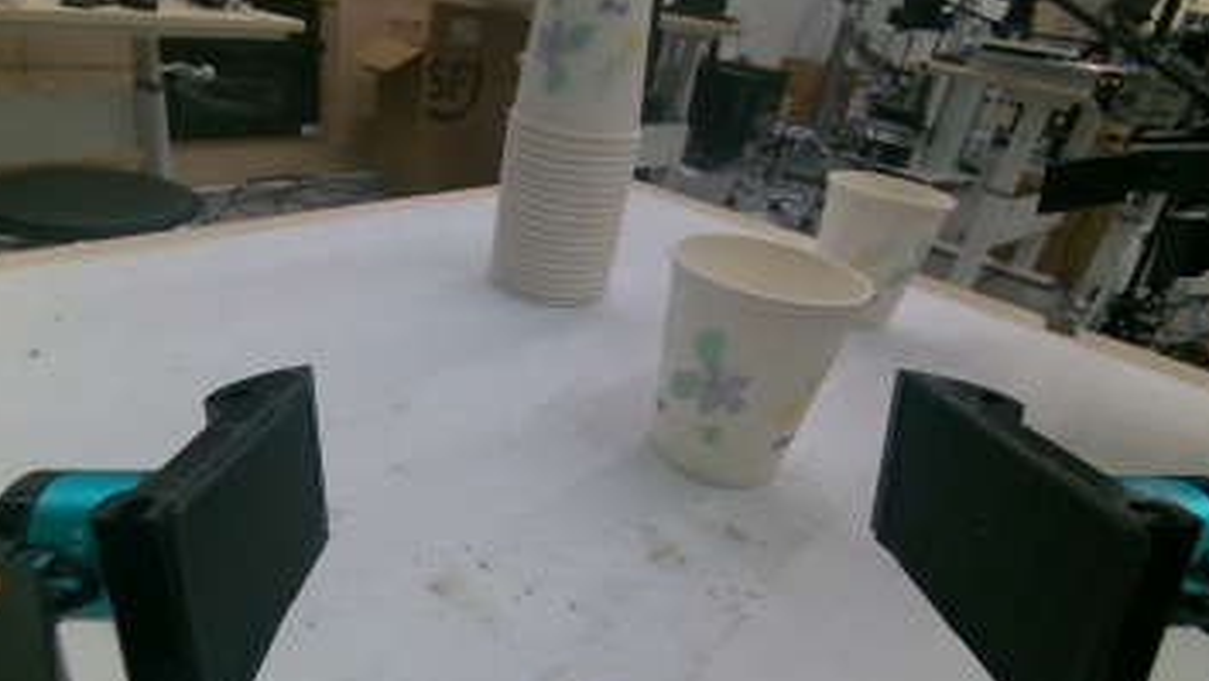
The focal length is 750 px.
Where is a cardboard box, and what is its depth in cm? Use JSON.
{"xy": [446, 53], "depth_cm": 248.8}
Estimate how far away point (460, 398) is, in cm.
31.7
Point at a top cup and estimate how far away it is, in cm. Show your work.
Position in the image: (580, 76)
Edges: (524, 53), (643, 66)
Span in pixels = sqrt((643 - 524)**2 + (66 - 53)**2) = 120 px
True span ~ 6.1 cm
Depth = focal length * true span / span in pixels = 750 * 6.1 / 120 = 38.1 cm
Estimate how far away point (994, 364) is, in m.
0.44
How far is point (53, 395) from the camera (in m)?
0.28
